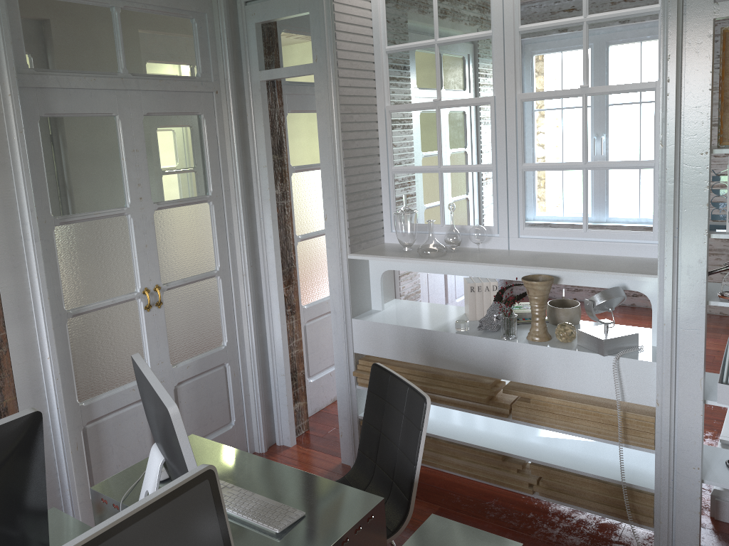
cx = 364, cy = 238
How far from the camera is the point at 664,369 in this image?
2.45 meters

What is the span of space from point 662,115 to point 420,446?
1482 mm

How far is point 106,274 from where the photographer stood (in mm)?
2913

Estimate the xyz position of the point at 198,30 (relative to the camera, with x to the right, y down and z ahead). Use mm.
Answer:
(-859, -1075, 3269)

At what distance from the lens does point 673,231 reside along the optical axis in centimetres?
235

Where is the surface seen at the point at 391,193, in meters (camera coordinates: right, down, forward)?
(0.15, -0.24, 3.45)

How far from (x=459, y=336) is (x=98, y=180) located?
1812mm

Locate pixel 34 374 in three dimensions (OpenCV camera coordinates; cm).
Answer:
(-136, 56, 260)

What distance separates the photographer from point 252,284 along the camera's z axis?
141 inches

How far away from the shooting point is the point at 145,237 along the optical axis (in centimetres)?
306

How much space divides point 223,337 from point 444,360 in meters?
1.27

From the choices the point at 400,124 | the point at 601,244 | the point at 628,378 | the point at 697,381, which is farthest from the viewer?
the point at 400,124

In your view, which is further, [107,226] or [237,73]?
[237,73]

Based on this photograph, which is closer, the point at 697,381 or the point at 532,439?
the point at 697,381

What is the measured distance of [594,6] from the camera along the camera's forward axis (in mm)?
2723

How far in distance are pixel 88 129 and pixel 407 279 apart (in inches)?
111

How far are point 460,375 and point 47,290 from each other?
1.89m

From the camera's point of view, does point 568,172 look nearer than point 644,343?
No

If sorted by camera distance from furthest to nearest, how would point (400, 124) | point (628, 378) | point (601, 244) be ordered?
1. point (400, 124)
2. point (601, 244)
3. point (628, 378)

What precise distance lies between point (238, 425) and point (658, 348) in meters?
2.30

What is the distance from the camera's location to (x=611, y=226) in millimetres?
2838

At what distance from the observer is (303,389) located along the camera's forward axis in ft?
12.8

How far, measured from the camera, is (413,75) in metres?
3.28
